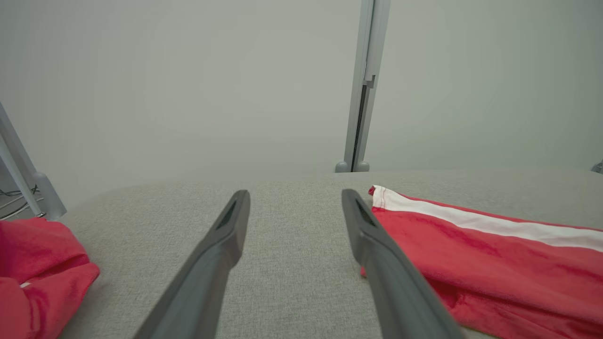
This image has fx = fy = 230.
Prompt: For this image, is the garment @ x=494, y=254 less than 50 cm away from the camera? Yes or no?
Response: Yes.

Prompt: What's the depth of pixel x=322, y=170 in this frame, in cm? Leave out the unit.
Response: 77.2

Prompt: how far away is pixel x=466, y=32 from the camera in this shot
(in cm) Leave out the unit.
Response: 59.4

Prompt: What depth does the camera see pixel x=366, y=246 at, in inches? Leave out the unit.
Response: 3.0

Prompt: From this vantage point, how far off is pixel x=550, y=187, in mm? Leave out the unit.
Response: 381

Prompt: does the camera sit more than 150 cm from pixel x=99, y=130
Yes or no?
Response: No.

